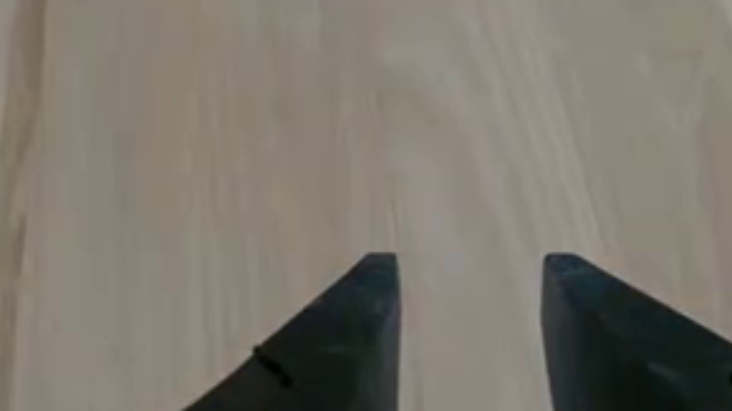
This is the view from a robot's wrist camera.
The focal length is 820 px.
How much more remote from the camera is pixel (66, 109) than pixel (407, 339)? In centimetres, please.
About 3.9 cm
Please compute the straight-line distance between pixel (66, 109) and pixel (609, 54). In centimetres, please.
About 14.5 cm
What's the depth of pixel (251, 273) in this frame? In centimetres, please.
About 19.5 cm
